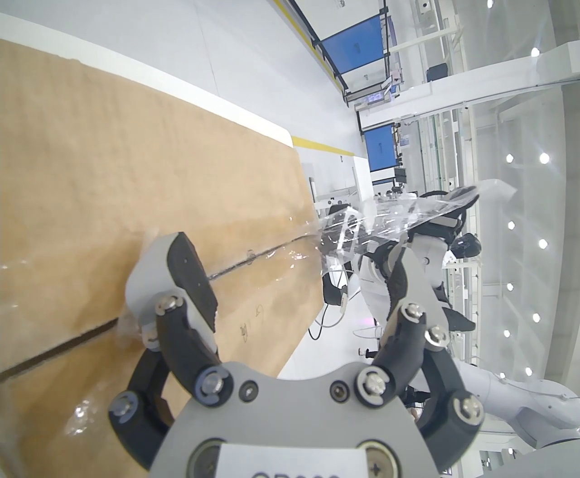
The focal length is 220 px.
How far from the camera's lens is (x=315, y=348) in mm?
2228

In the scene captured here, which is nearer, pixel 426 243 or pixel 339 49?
pixel 426 243

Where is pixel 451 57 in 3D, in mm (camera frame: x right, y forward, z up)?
(4451, 5732, 5240)

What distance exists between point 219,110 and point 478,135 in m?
9.331

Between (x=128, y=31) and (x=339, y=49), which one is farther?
(x=339, y=49)

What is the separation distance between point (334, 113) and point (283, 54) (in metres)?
1.884

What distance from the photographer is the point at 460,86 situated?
17.391 ft

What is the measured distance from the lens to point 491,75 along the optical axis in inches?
194.32

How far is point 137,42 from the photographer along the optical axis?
81.9 cm

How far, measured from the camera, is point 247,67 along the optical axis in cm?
153.2

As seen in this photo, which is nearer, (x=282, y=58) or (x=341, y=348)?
(x=282, y=58)

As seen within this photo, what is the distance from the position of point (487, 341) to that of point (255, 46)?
33.529ft

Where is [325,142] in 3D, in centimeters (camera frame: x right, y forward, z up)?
(40.7, 309.7, 138.2)

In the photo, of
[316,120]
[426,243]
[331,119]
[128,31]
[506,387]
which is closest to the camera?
[426,243]

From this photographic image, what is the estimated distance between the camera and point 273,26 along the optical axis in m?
1.987

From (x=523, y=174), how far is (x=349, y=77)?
20.628 feet

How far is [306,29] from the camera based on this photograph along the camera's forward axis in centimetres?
282.1

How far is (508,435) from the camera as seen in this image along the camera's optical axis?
4.638 meters

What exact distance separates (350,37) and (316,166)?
2.292 m

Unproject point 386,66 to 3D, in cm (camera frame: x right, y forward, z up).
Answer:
(184.2, 428.2, 356.3)

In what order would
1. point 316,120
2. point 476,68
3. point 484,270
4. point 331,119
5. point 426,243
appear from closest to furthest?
point 426,243 → point 316,120 → point 331,119 → point 476,68 → point 484,270

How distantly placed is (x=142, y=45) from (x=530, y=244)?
9.352 meters

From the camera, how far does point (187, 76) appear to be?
3.426ft
